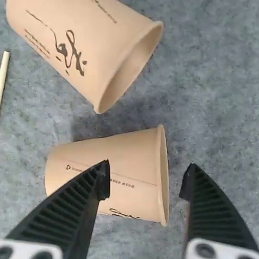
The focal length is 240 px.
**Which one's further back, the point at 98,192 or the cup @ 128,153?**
the cup @ 128,153

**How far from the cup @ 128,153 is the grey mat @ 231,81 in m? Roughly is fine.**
0.11 meters

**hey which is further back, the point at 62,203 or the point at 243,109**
the point at 243,109

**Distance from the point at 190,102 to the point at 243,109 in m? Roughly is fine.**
0.05 meters

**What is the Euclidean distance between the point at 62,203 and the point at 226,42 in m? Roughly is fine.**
0.18 meters

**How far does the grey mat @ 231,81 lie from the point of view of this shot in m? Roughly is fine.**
0.21 meters

